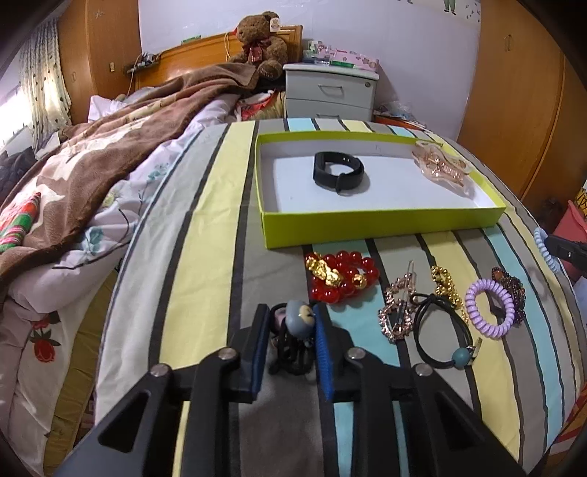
- Which one is closer to the lens, the grey-blue charm at x=299, y=319 or the rose-gold clip at x=397, y=312, in this image?
= grey-blue charm
- Any idea how far the bed at x=109, y=153 is from the grey-blue charm at x=299, y=319 (millimetres)? No need to be exact.
= 634
- distance from camera to the nightstand at x=331, y=92 (millimetres)? No need to be exact.
= 776
- Check whether the distance from the camera to the teal bead at x=462, y=357 exceeds 40 mm.
= yes
- Who's closer to the camera, the tabletop at x=205, y=227 or the bed at x=109, y=153?
= tabletop
- Check which of pixel x=336, y=437 and the green box at x=381, y=226 is farther from the camera.
= green box at x=381, y=226
